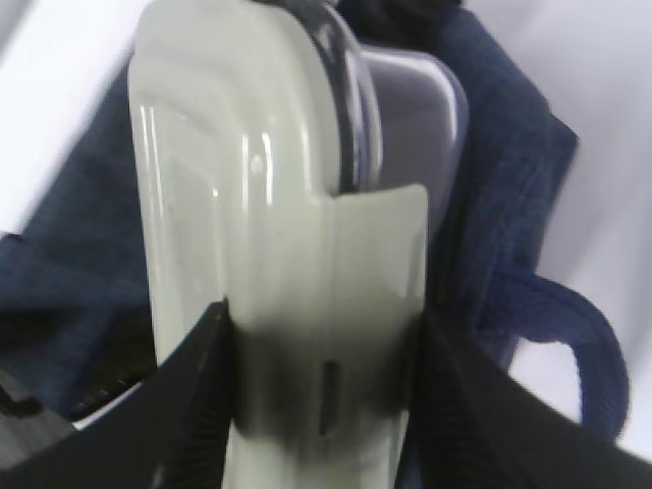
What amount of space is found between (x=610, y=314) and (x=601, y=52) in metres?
0.149

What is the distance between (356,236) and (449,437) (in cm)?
3.7

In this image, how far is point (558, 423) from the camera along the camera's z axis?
0.232 feet

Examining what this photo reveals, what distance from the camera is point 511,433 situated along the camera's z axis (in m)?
0.067

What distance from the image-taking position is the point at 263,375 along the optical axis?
0.103 meters

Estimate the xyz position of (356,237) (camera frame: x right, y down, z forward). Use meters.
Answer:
(0.005, 0.002, 0.091)

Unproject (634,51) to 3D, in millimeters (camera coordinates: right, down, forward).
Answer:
(171, -98, 282)

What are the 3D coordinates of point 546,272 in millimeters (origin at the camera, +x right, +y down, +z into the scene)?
(121, 26, 278)

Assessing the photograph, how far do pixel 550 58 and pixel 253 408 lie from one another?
0.938 ft

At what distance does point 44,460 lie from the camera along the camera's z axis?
0.201ft

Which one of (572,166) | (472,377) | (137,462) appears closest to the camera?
(137,462)

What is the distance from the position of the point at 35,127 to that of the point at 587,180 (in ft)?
1.788

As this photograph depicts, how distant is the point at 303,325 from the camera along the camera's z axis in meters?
0.095

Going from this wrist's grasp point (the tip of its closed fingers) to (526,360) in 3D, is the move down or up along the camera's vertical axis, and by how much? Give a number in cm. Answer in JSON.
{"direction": "down", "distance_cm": 4.9}

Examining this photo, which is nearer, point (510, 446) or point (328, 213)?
point (510, 446)

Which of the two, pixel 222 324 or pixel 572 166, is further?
pixel 572 166

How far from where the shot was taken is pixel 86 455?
62mm

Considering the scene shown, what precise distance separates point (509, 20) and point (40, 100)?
494 mm

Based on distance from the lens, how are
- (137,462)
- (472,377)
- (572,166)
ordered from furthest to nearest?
(572,166)
(472,377)
(137,462)

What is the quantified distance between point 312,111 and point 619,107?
0.828ft

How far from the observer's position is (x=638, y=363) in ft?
0.820

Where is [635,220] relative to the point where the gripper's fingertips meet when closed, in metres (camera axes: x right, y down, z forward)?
(0.160, -0.028, 0.141)

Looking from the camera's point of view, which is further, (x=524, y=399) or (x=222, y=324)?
(x=222, y=324)

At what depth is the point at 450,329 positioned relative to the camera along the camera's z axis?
0.099m

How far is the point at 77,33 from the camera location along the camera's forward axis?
544 mm

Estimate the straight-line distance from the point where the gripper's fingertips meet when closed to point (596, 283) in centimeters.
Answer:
20.2

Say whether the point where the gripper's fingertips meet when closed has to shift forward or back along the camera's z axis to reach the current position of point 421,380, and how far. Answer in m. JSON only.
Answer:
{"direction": "back", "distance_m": 0.023}
